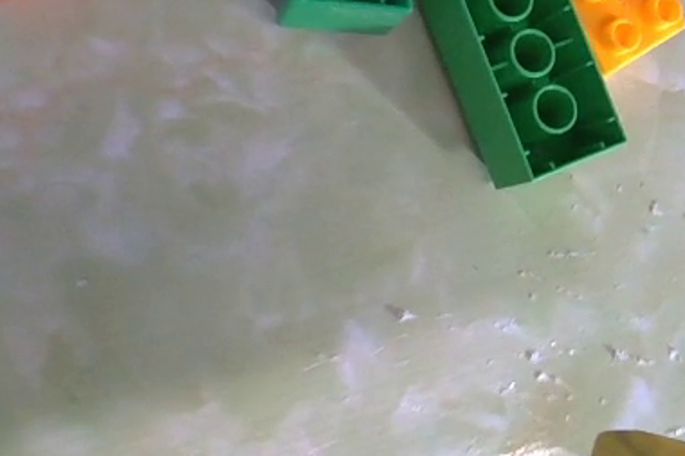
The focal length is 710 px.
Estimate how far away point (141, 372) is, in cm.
18.1
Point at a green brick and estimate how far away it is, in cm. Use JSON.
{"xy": [494, 2], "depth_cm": 19.8}
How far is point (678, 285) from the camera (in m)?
0.213
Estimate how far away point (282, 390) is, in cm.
18.7
